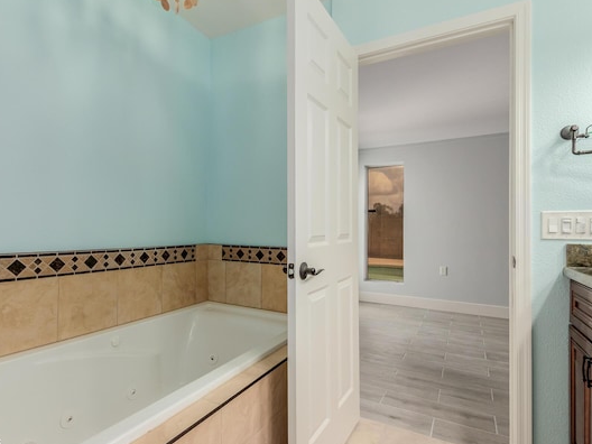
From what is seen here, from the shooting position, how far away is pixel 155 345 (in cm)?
188

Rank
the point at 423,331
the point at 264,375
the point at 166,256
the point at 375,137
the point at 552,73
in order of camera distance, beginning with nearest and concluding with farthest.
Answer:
1. the point at 264,375
2. the point at 552,73
3. the point at 166,256
4. the point at 423,331
5. the point at 375,137

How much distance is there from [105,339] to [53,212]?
683 mm

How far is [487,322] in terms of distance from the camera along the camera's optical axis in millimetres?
4014

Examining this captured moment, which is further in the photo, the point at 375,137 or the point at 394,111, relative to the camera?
the point at 375,137

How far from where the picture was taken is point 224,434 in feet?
3.57

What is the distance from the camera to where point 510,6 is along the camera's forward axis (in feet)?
5.25

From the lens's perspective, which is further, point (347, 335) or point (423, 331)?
point (423, 331)

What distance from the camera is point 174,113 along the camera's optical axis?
2.16 meters

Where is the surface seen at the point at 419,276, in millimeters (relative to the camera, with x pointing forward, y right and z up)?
(4739, 1740, -770)

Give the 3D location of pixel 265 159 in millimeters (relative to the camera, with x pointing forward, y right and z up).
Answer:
(2254, -217, 427)

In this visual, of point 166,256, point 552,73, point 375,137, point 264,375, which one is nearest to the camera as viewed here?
point 264,375

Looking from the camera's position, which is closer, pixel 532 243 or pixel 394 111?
pixel 532 243

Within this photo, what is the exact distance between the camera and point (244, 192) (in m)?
2.32

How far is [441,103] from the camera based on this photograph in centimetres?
365

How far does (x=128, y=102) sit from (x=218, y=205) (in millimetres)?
886

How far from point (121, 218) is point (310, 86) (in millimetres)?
1263

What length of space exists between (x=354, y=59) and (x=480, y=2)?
63 centimetres

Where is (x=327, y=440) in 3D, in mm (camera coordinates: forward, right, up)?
(1503, 143, -997)

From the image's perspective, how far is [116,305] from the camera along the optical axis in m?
1.76

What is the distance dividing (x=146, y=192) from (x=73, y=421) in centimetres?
120

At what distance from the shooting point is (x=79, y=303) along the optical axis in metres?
1.58

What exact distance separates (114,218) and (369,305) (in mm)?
3883
